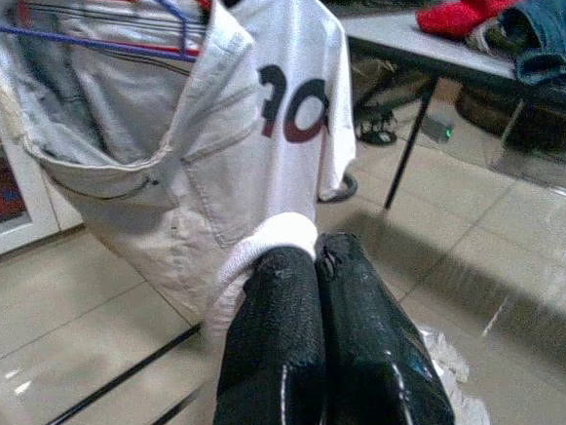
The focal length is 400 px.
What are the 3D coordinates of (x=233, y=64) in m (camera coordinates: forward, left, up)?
(0.397, 0.050, 0.149)

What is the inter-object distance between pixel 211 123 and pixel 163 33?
0.120 m

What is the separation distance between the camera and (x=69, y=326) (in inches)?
38.12

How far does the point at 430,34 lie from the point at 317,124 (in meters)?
0.410

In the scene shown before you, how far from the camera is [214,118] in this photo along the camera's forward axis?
426mm

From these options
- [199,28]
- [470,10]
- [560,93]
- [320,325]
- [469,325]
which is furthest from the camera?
[469,325]

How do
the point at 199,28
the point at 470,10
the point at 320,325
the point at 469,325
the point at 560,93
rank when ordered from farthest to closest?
the point at 469,325, the point at 470,10, the point at 560,93, the point at 199,28, the point at 320,325

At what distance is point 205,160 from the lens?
46.1 centimetres

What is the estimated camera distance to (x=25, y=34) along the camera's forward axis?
1.419 feet

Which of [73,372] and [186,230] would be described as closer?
[186,230]

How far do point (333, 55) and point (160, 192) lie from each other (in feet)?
1.064

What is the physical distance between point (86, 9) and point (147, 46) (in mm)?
82

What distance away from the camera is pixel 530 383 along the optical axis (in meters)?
0.970

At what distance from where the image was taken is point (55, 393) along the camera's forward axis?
0.837 m

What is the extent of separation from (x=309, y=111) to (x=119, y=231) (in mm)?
333

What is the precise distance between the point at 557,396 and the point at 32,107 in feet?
4.004

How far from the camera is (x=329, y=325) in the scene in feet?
0.220

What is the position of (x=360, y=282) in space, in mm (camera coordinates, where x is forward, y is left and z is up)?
(72, -14, -13)

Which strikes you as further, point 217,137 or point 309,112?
point 309,112

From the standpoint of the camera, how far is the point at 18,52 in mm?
457

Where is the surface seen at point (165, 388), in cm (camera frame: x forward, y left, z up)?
(84.9, 25.9, -38.6)

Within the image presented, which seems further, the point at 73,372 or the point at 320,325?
the point at 73,372

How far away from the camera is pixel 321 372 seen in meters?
0.061
